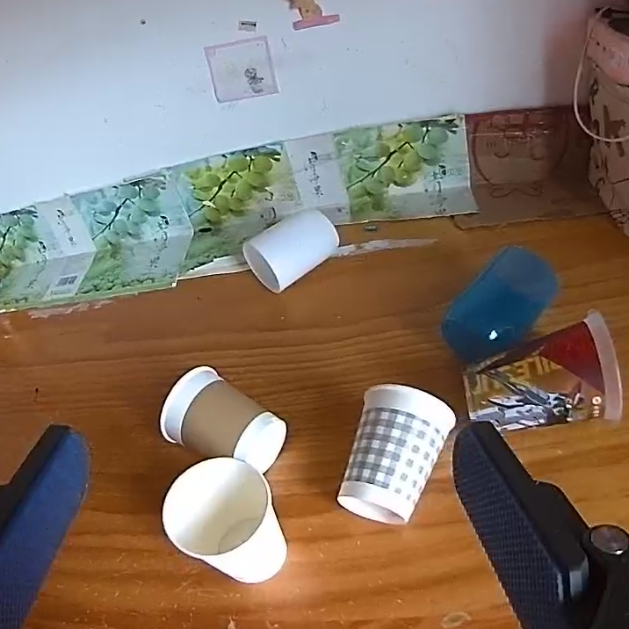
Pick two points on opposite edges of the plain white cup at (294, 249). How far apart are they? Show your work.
Actual size ≈ 6.0 cm
Opposite edges: (276, 224), (309, 271)
Size in the image = √((309 - 276)² + (271 - 224)²) = 57 px
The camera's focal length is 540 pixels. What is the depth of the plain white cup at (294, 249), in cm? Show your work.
Depth = focal length · actual size / size in the image = 540 · 6.0 / 57 = 56.8 cm
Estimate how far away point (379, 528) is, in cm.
36.0
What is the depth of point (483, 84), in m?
0.55
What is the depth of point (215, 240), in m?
0.69
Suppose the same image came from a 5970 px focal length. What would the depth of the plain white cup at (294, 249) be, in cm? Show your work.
Depth = focal length · actual size / size in the image = 5970 · 6.0 / 57 = 628.4 cm
